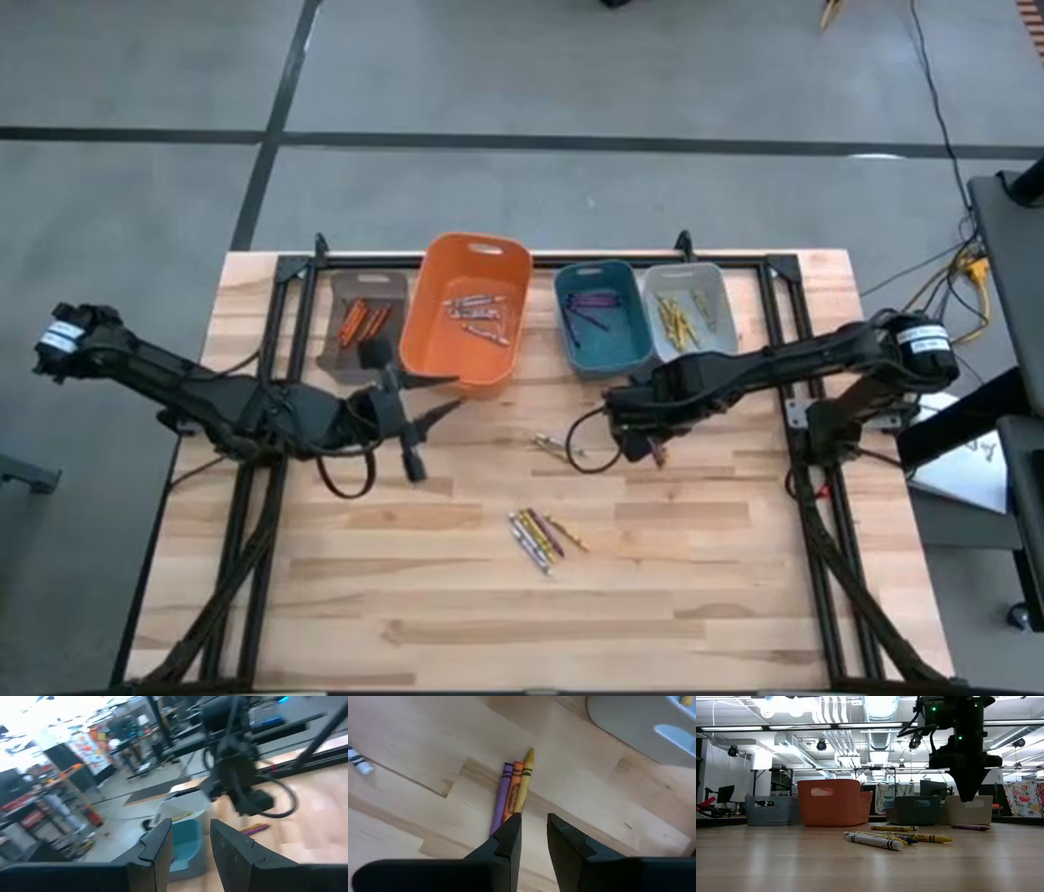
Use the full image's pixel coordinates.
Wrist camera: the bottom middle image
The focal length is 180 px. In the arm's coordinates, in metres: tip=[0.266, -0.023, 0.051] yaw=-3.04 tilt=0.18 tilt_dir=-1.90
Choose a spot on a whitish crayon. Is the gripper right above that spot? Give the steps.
Whitish crayon: pixel (356, 758)
Going straight down, the gripper lands at: (527, 800)
Gap right in the picture ≈ -0.136 m
Gap up in the picture ≈ 0.040 m
Picture right, in the arm's axes = (cos(yaw), sin(yaw)) = (cos(-3.04), sin(-3.04)) = (-0.995, -0.101)
Picture up, in the arm's axes = (-sin(yaw), cos(yaw)) = (0.101, -0.995)
Move = gap right × picture right + gap up × picture up = -0.136 × (-0.995, -0.101) + 0.040 × (0.101, -0.995) = (0.139, -0.026) m
Target = tip + move = (0.266, -0.023) + (0.139, -0.026) = (0.405, -0.049) m
Length of the move = √(0.139² + (-0.026)²) = 0.141 m
Lined up (within 0.02 m)? 0.141 ≥ 0.02, so no
